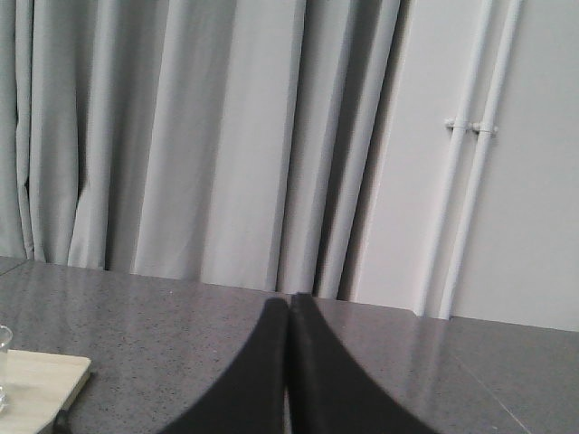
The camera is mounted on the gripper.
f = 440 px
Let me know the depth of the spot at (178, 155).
0.735 m
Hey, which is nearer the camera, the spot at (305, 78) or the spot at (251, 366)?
The spot at (251, 366)
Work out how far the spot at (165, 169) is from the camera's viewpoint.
0.731 m
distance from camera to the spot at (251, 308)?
0.693 m
